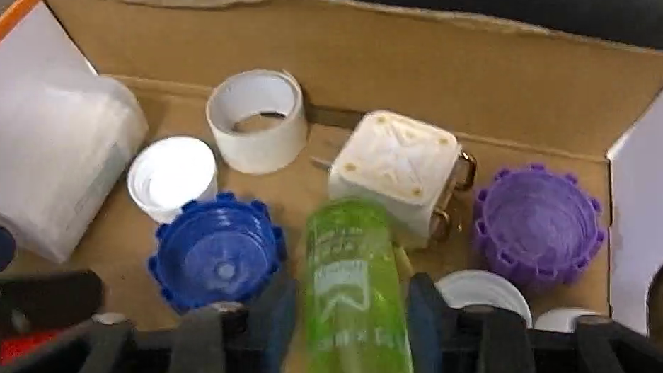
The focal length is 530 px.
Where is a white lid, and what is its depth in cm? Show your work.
Pixel: (172, 178)
Opposite edges: (132, 200), (212, 150)
Size in pixels = sqrt((212 - 132)**2 + (200 - 150)**2) = 94 px
Actual size ~ 4.2 cm
Distance from the camera = focal length * actual size / size in pixels = 530 * 4.2 / 94 = 23.7 cm
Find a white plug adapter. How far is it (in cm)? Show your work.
Pixel: (398, 178)
Opposite edges: (345, 141), (448, 199)
Size in pixels = sqrt((448 - 345)**2 + (199 - 141)**2) = 118 px
Actual size ~ 4.6 cm
Distance from the camera = focal length * actual size / size in pixels = 530 * 4.6 / 118 = 20.7 cm
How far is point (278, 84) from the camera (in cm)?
24.6
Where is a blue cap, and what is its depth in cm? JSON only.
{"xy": [218, 262], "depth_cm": 19.6}
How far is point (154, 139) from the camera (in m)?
0.26
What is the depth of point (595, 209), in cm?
19.5
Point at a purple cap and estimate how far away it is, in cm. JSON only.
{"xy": [540, 224], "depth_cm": 19.3}
